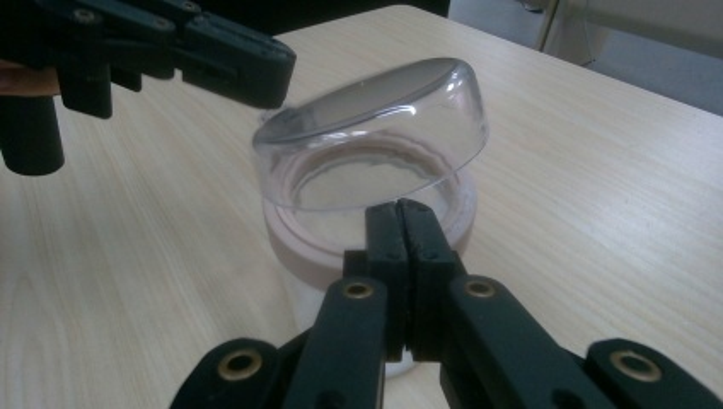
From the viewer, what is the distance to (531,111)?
35.0 centimetres

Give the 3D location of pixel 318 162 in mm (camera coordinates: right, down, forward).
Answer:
(-17, -17, 149)

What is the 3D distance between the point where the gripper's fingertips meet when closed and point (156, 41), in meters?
0.104

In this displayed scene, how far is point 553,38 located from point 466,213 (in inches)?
67.67

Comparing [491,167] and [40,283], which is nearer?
[40,283]

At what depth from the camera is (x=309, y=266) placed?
116 millimetres

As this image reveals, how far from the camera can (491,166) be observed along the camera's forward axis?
29.2 cm

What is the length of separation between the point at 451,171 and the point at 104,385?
189 mm

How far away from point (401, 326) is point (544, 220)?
0.209m

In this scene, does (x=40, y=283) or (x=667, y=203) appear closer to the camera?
(x=40, y=283)

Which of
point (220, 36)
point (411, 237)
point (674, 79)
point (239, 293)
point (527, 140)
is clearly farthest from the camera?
point (674, 79)

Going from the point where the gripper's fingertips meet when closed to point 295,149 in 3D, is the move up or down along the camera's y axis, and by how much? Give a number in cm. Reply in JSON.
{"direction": "up", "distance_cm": 2.9}

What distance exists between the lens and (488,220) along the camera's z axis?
0.251 m

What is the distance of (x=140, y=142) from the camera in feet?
1.049

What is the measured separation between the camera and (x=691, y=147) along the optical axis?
1.013 ft

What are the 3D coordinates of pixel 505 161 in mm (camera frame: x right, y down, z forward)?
(116, -35, 297)

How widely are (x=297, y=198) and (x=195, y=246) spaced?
0.432ft

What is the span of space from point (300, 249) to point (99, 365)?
14.5 centimetres

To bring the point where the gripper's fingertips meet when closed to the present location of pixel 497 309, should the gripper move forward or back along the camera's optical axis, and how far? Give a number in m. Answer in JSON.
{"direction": "back", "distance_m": 0.048}

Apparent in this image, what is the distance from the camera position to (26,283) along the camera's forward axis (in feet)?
0.717

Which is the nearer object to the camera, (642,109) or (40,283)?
(40,283)

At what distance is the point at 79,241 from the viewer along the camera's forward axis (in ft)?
0.793

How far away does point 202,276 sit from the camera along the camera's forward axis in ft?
0.722

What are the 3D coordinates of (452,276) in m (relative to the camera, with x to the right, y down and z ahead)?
(0.019, 0.015, 0.076)

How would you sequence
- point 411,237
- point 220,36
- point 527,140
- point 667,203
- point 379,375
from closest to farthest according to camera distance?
point 379,375, point 411,237, point 220,36, point 667,203, point 527,140

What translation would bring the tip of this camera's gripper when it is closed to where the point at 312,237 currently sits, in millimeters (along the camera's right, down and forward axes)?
(-24, 4, 9)

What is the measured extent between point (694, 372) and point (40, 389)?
315 millimetres
